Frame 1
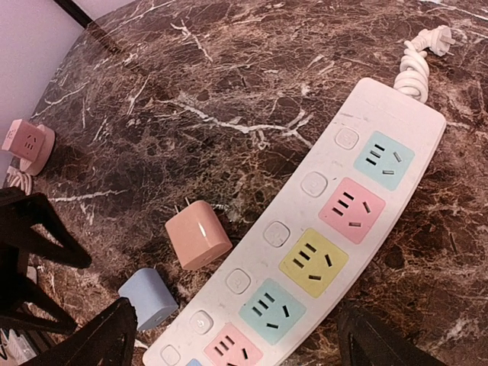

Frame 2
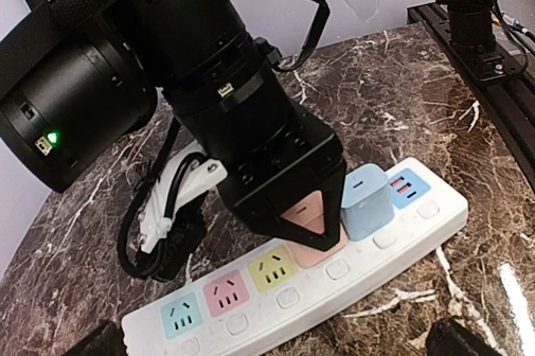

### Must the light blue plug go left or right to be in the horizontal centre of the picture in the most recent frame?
left

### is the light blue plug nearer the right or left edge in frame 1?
left

